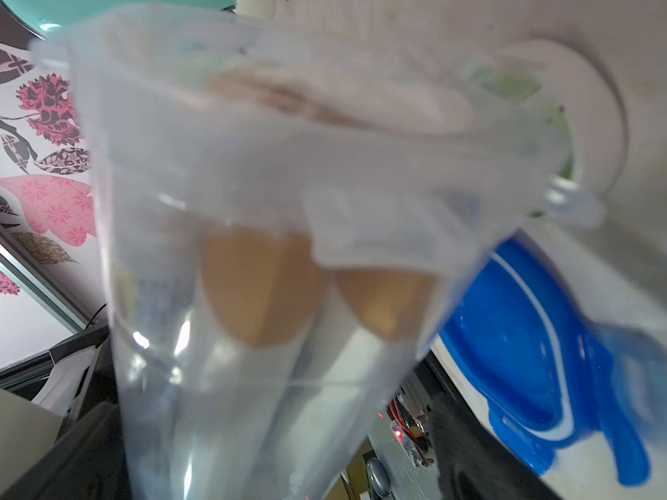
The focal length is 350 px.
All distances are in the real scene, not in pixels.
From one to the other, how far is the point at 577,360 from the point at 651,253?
41 millimetres

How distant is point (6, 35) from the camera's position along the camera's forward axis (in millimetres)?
317

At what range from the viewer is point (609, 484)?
142mm

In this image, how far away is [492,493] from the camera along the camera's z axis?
3.21 inches

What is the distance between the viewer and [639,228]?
0.10 m

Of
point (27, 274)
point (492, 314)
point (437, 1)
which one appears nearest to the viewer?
point (437, 1)

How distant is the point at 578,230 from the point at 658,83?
0.131ft

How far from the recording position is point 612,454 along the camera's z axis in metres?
0.13

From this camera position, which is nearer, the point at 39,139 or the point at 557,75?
the point at 557,75

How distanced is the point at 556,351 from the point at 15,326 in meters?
0.74

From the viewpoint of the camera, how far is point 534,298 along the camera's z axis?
0.13 m

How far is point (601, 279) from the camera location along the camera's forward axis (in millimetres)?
110

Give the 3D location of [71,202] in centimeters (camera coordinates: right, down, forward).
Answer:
(-38.7, -6.5, 46.1)

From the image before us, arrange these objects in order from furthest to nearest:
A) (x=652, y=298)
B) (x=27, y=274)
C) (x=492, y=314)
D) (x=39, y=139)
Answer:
(x=27, y=274)
(x=39, y=139)
(x=492, y=314)
(x=652, y=298)

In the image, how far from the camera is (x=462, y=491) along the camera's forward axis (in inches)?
3.64

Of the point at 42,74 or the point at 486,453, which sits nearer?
the point at 486,453

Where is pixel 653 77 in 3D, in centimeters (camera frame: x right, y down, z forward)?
(6.2, -3.2, 7.9)

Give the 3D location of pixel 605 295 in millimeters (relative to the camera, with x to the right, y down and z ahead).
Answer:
(72, 11, 111)

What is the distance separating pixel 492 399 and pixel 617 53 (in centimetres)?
13.8

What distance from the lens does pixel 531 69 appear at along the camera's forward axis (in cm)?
10.0

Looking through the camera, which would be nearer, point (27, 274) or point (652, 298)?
point (652, 298)

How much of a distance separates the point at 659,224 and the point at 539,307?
1.67 inches

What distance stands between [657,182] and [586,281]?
0.115ft
